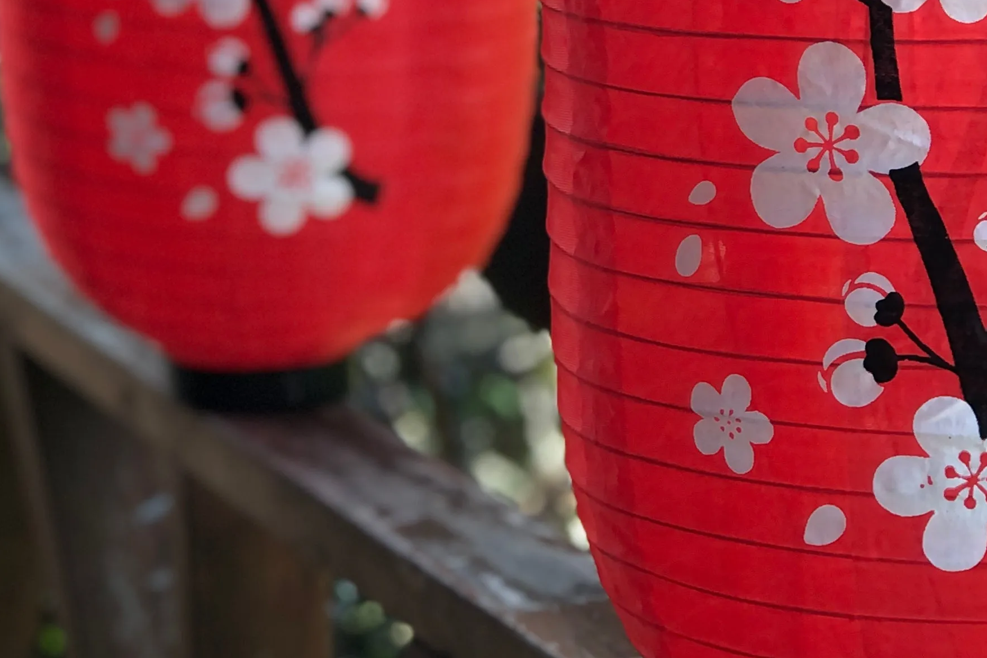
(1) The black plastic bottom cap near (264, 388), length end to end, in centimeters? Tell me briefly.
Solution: It comes to about 7.7 cm.
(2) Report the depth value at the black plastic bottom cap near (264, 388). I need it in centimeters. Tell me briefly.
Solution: It's about 148.2 cm away.
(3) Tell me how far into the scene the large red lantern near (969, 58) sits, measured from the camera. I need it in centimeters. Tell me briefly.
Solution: Approximately 88.9 cm.
